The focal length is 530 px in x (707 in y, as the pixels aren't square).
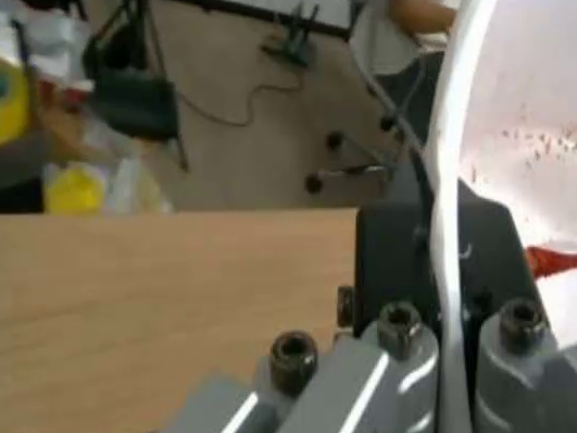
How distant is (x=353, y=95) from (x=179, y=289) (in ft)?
8.578

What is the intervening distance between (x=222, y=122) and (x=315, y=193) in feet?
1.635

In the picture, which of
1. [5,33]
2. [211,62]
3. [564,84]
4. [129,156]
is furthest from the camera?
[211,62]

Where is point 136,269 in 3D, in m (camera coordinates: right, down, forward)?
(-0.177, 0.047, 0.668)

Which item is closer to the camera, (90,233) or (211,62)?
(90,233)

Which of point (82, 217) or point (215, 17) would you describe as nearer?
point (82, 217)

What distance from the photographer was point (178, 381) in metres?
0.590

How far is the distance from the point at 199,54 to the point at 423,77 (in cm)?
131.6

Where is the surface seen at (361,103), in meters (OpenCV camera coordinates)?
(0.438, -0.505, 3.131)

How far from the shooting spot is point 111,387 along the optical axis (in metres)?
0.563

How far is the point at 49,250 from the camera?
2.117ft

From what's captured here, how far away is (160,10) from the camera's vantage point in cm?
293.7

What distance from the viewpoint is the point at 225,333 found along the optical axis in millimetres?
649

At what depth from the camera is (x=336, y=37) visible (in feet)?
11.746

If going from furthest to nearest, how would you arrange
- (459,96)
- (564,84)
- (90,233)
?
(90,233) → (564,84) → (459,96)

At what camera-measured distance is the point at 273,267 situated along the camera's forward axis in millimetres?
747

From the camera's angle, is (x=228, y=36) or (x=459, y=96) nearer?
(x=459, y=96)

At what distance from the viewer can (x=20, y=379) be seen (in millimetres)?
543

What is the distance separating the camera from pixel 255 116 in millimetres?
2636

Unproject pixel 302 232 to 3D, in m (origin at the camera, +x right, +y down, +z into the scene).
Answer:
(0.024, 0.018, 0.817)

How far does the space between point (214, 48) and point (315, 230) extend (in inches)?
88.21

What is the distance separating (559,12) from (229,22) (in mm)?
3112

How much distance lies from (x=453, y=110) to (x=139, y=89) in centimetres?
212.8
